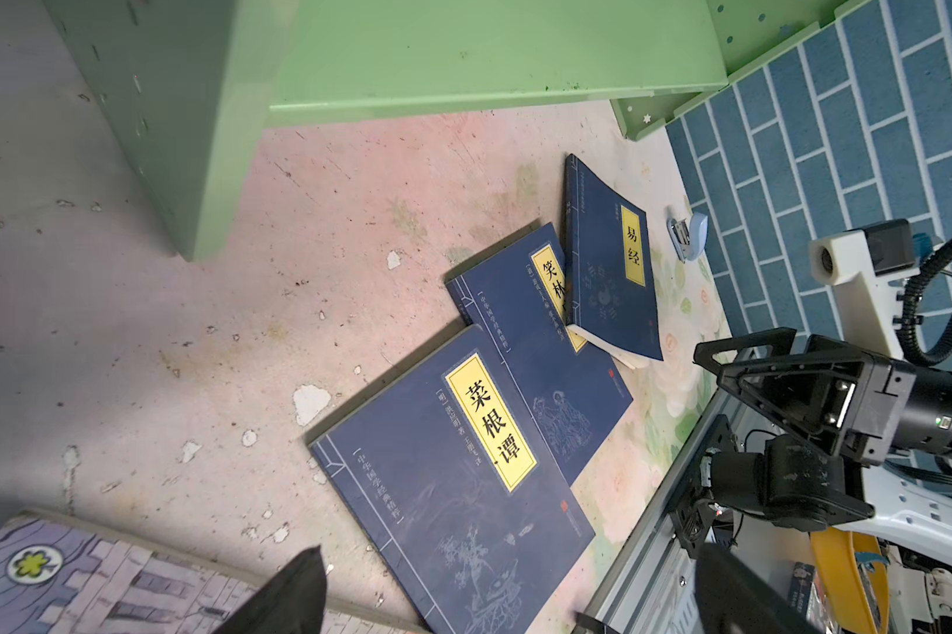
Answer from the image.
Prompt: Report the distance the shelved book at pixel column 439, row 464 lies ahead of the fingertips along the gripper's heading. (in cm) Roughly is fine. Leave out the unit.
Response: 13

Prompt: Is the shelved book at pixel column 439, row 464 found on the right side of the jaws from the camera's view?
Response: No

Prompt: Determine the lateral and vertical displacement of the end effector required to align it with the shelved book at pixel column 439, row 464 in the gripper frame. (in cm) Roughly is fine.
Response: left: 4, then down: 9

